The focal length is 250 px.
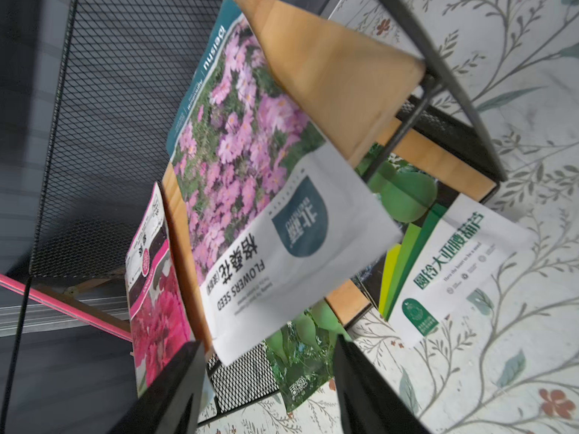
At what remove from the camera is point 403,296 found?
225 mm

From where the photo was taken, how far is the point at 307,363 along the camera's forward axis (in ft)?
0.911

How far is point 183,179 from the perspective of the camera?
0.182 metres

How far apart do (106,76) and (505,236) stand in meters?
0.447

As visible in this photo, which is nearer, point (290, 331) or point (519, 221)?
point (519, 221)

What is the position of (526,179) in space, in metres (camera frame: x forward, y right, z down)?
(0.192, 0.166, -0.025)

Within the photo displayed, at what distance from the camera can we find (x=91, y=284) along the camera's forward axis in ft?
1.439

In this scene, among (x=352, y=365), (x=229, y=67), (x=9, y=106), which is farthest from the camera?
(x=9, y=106)

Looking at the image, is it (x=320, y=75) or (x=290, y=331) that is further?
(x=290, y=331)

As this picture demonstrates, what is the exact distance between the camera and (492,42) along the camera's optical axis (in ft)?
0.690

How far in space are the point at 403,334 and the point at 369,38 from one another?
8.26 inches

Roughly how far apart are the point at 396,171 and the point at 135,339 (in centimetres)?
27.3

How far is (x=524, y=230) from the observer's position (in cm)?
17.7

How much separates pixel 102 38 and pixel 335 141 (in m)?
0.348

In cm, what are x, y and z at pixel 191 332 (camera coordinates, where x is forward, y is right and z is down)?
(15.5, -6.2, 6.7)

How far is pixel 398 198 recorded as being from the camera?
230mm

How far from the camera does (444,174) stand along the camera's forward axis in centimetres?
21.3

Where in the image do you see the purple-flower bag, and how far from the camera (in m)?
(284,240), 0.105 m
